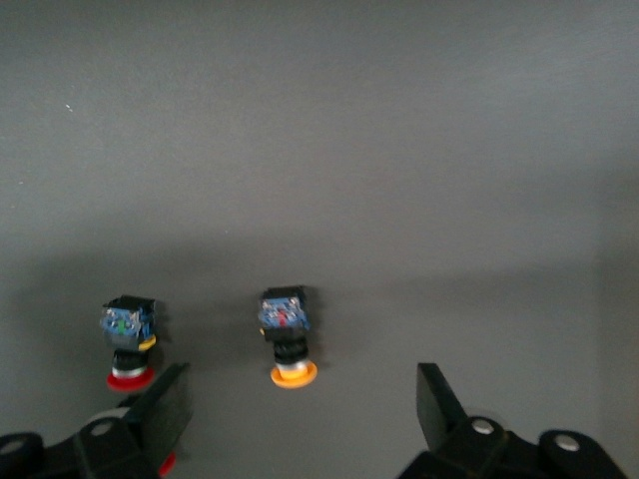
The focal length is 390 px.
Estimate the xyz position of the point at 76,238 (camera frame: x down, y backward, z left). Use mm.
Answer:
(-3, -349, 224)

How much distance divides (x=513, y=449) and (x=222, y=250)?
275 millimetres

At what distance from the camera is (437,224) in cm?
30.7

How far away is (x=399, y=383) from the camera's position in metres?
0.346

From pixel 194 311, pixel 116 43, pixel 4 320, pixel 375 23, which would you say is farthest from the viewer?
pixel 4 320

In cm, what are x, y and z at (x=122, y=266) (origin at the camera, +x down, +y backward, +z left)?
(2.4, -35.0, 18.3)

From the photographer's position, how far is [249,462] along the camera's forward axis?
1.276ft

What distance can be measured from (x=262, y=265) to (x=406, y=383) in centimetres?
16.7

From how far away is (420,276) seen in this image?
31.9cm

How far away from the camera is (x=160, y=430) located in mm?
124

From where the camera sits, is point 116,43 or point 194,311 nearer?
point 116,43

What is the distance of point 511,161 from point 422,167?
0.215 feet

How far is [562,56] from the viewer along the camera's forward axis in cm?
26.7

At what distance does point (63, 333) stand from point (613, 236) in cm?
49.5

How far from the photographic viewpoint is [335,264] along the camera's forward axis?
0.326 metres

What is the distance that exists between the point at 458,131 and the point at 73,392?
443mm

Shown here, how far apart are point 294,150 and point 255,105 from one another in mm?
46

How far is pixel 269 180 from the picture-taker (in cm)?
31.4

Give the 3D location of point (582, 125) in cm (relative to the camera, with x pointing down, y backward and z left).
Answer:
(-8.4, -27.7, -18.8)

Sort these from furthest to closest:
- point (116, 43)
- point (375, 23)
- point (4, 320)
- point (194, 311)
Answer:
point (4, 320) > point (194, 311) > point (116, 43) > point (375, 23)

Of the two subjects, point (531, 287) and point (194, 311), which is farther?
point (194, 311)

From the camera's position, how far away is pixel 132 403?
0.374 metres
